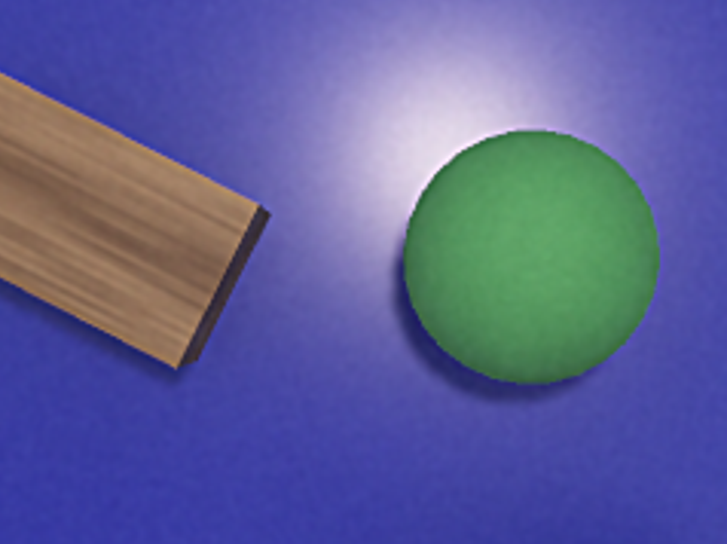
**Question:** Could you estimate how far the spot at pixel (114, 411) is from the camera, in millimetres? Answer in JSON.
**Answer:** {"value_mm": 359}

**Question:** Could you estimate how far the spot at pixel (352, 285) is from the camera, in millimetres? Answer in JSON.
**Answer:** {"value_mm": 358}

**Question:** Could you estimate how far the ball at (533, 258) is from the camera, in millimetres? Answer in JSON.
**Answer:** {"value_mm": 291}

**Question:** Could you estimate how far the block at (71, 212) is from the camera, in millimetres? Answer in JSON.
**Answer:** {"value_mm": 324}

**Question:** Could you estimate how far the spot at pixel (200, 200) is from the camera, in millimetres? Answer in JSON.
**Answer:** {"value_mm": 324}

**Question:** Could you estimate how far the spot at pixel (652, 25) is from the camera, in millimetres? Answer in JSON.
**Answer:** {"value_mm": 359}

